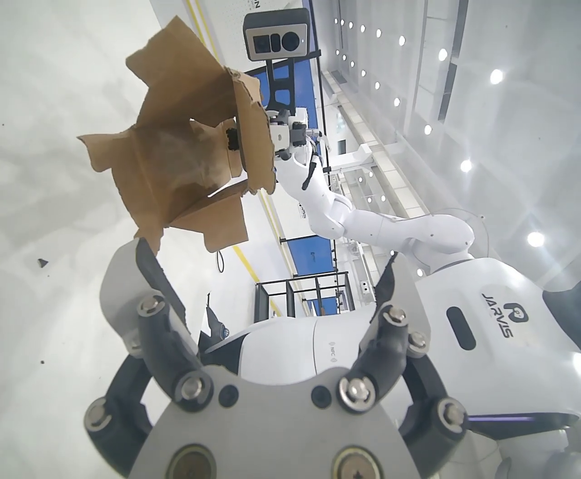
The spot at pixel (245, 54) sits 2.30 m from the camera.
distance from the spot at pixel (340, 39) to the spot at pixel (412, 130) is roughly 3.48 m
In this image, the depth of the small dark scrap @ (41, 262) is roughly 0.17 m.
